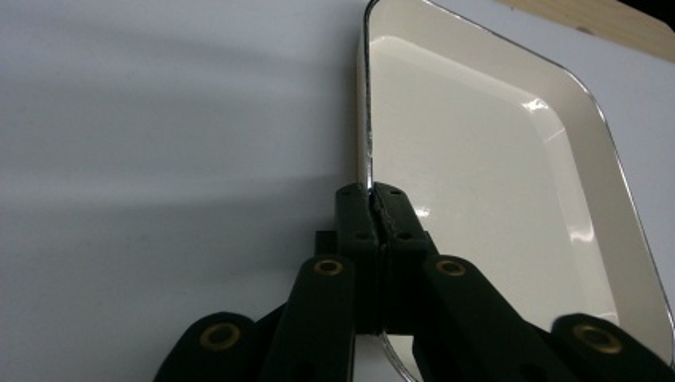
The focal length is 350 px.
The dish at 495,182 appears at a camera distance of 7.8 in.
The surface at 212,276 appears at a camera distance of 4.3 in.
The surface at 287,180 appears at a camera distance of 5.2 in.
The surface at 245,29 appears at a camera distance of 5.5 in.
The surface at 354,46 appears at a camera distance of 6.5 in.
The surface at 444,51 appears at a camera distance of 8.0 in.
